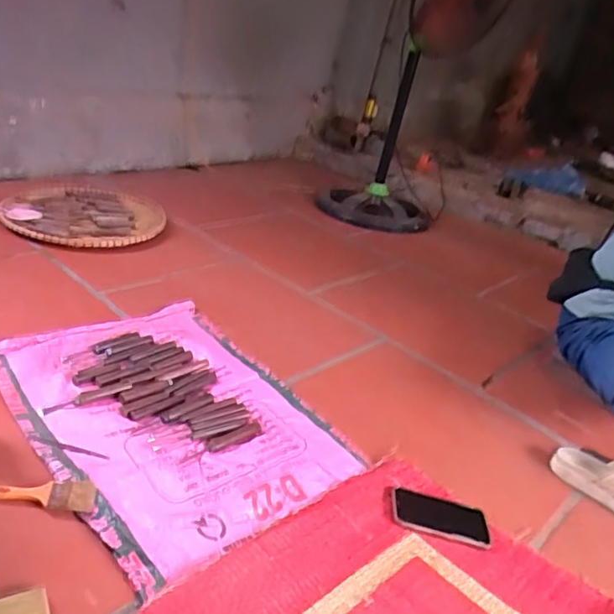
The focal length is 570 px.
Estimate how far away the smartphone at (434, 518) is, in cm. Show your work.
Opposite edges: (391, 504), (489, 530)
Real size parallel to the image plane ~ 15.9 cm
Size in the image = sqrt((489 - 391)**2 + (530 - 504)**2) = 101 px
Distance from the camera = focal length * real size / size in the image = 570 * 15.9 / 101 = 89.7 cm
